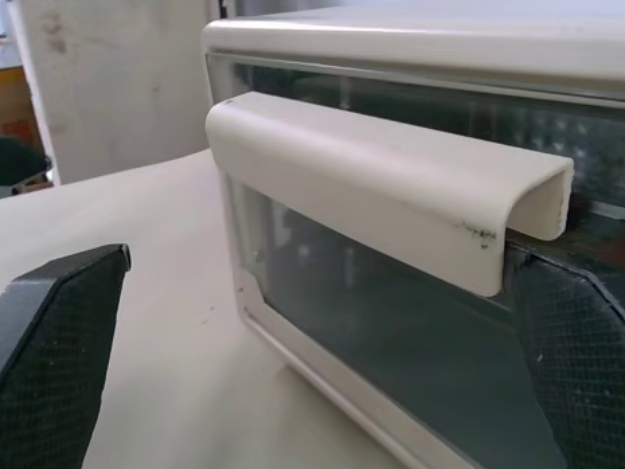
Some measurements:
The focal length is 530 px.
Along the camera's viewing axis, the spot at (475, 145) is 12.2 centimetres out.
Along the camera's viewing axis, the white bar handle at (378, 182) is 12.2 centimetres out.
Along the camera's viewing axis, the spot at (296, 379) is 31.1 centimetres out.
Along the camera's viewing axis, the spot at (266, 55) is 20.9 centimetres out.
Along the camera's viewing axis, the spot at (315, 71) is 19.5 centimetres out.
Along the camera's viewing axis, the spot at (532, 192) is 10.7 centimetres out.
